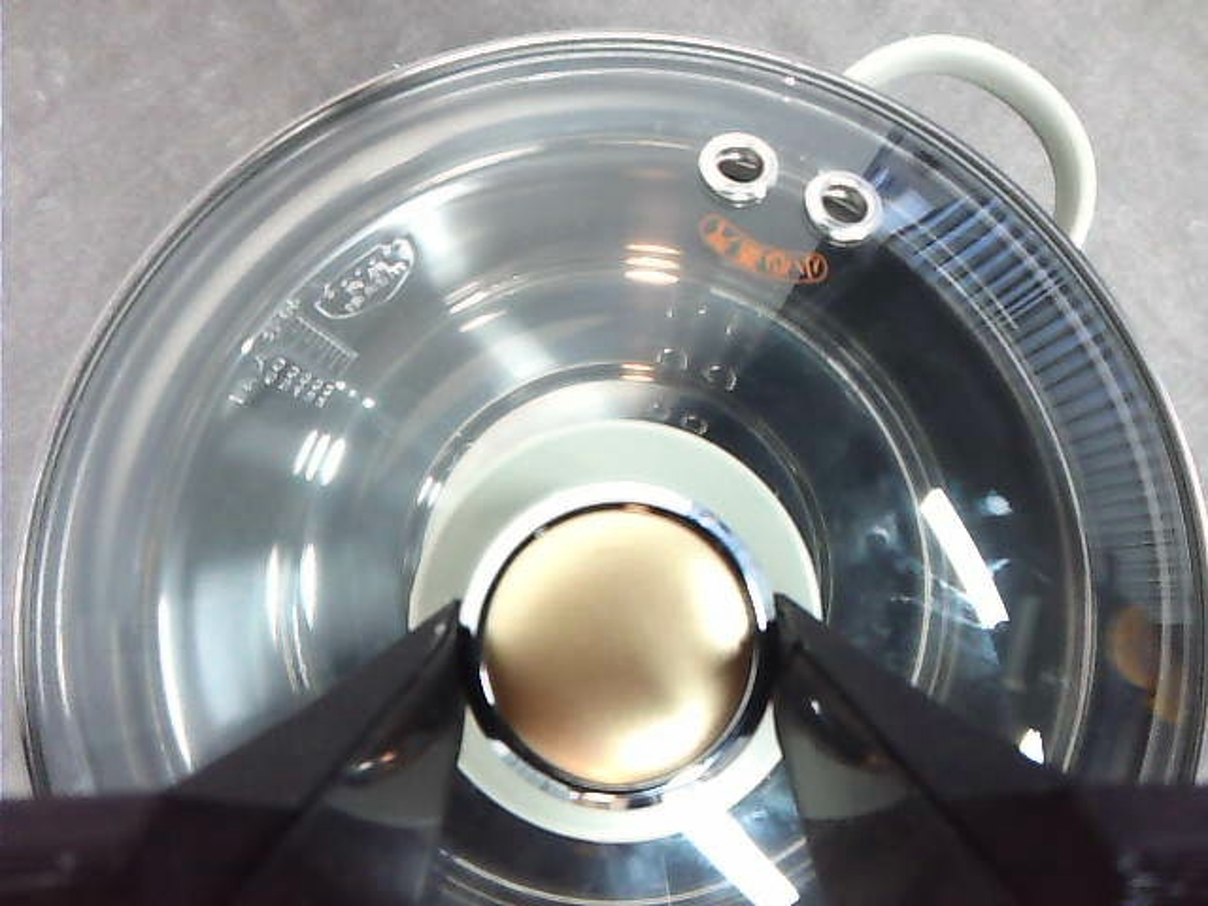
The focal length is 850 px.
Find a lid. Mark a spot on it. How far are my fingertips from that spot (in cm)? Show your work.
Where the fingertips would meet: at (617, 627), depth ≈ 13.3 cm
Lid: at (542, 268), depth ≈ 17.1 cm
Ahead = object depth - fingertip depth = 17.1 - 13.3 = 3.8 cm
Right of the fingertips ≈ -1.5 cm
Down from the fingertips ≈ -6.4 cm
Total distance = √(ahead² + right² + down²) = √(3.8² + (-1.5)² + (-6.4)²) = 7.6 cm
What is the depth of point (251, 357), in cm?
15.6
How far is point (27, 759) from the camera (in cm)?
13.8
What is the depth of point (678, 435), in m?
0.13
